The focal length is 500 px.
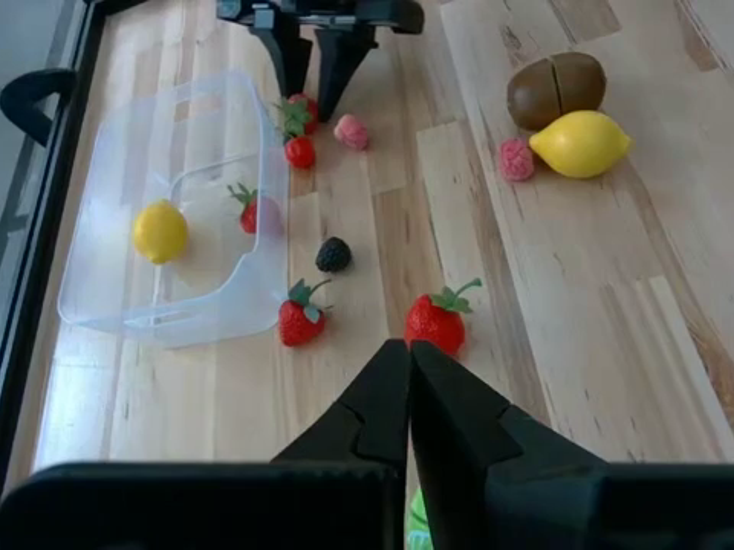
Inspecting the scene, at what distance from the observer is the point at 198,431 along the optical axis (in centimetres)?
33.9

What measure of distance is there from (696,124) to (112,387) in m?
0.456

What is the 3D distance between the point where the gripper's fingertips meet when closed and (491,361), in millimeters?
204

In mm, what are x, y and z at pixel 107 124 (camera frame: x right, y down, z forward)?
(-274, -159, 523)

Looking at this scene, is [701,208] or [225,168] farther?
[225,168]

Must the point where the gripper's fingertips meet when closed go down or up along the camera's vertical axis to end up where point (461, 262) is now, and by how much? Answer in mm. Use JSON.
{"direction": "up", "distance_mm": 29}

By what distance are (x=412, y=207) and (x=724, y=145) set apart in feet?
0.673

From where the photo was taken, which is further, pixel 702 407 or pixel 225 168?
pixel 225 168

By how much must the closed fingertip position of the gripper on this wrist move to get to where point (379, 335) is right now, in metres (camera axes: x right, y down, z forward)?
(-0.002, 0.020, 0.220)

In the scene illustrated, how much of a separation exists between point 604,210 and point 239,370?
270 mm

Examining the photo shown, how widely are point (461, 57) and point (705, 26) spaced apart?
177mm

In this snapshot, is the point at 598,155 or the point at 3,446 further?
the point at 3,446

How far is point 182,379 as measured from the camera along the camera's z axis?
1.183 ft

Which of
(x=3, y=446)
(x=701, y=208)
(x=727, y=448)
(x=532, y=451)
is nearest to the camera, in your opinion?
(x=532, y=451)

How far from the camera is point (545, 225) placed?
0.327 meters

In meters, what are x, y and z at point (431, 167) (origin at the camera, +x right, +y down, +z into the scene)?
(0.049, -0.081, 0.375)

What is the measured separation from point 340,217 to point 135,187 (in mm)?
220

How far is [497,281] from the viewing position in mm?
320

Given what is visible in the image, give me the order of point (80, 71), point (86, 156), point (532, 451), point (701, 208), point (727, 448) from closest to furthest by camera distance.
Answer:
point (532, 451) → point (727, 448) → point (701, 208) → point (86, 156) → point (80, 71)

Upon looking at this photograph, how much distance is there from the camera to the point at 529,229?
0.329m

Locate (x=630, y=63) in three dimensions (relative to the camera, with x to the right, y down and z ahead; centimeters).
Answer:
(19.4, -15.6, 36.1)

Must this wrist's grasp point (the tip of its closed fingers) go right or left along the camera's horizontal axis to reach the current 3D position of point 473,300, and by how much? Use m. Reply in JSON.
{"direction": "right", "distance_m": 0.058}

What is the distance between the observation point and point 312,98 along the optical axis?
446mm

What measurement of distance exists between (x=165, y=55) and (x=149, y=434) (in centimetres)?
41.2

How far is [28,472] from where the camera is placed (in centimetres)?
36.6

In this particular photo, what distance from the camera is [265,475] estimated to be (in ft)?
0.110

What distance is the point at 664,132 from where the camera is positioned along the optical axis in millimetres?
330
